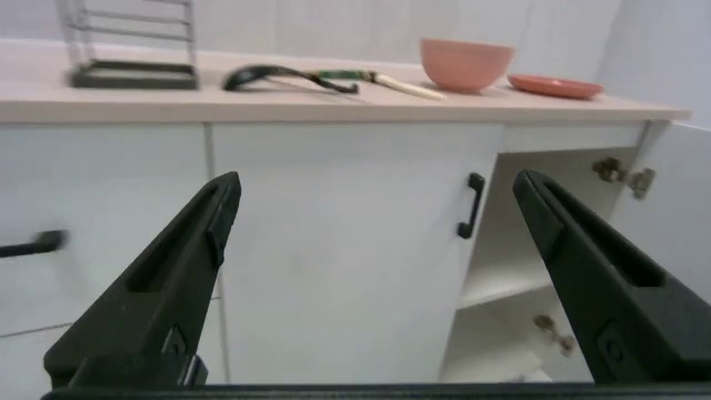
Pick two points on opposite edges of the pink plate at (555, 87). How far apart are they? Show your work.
Real size ≈ 15.5 cm
Edge pixels: (509, 80), (596, 93)
Size in the image = √((596 - 509)² + (93 - 80)²) = 88 px
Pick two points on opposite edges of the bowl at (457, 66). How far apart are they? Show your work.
Real size ≈ 12.5 cm
Edge pixels: (422, 63), (504, 70)
Size in the image = √((504 - 422)² + (70 - 63)²) = 82 px
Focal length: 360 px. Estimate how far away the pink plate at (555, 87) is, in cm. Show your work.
Depth = focal length × real size / size in the image = 360 × 15.5 / 88 = 63.4 cm
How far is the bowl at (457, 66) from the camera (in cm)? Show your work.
Depth = focal length × real size / size in the image = 360 × 12.5 / 82 = 54.9 cm
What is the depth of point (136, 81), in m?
0.36
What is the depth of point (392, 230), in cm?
50.1
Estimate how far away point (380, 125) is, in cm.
42.4
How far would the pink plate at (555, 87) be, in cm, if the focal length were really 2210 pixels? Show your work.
Depth = focal length × real size / size in the image = 2210 × 15.5 / 88 = 389.3 cm
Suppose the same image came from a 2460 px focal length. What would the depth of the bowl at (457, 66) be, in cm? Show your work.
Depth = focal length × real size / size in the image = 2460 × 12.5 / 82 = 375.0 cm
